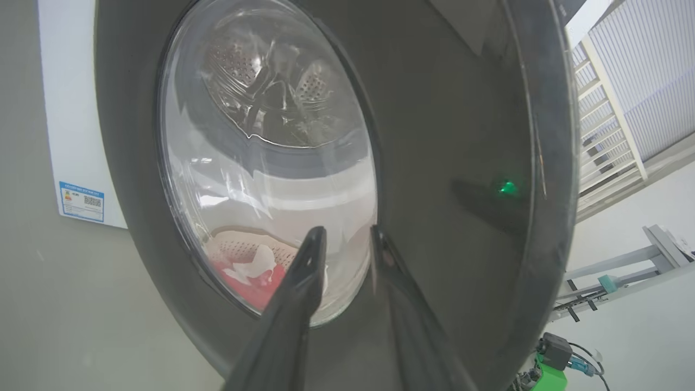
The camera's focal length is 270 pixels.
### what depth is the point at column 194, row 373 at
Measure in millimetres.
The depth is 529 mm.

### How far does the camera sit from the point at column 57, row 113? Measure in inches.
Depth: 13.9 in.

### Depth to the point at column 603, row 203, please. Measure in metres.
Around 1.974 m.

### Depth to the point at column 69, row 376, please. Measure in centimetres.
Somewhere near 40.9 cm.

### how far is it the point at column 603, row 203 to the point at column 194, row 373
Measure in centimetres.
Looks like 275.0 cm.

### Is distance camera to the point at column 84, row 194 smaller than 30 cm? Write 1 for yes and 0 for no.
0

